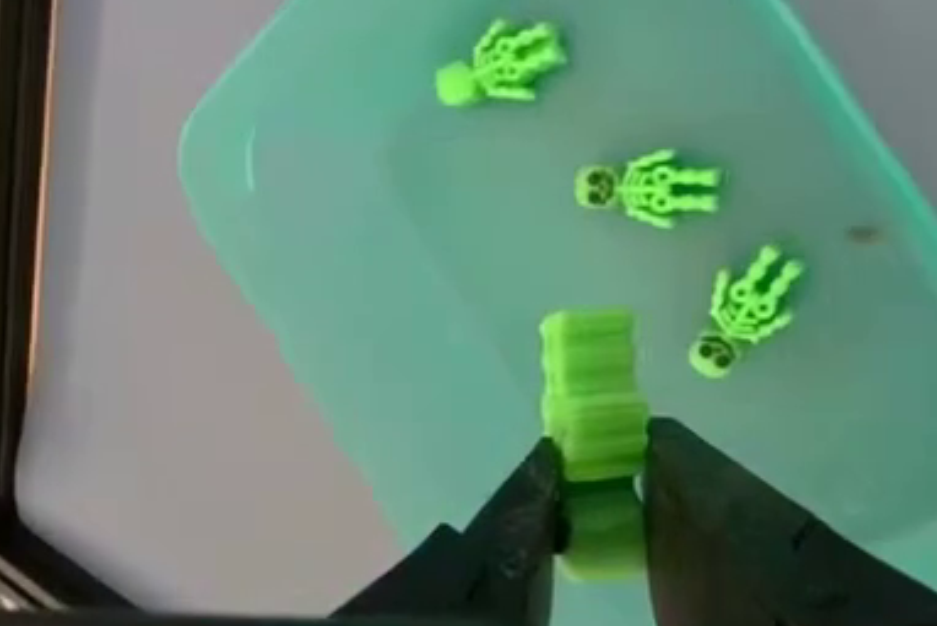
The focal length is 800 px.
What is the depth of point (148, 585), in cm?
33.5
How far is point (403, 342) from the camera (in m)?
0.248
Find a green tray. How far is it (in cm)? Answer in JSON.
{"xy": [401, 231], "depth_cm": 23.8}
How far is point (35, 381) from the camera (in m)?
0.337
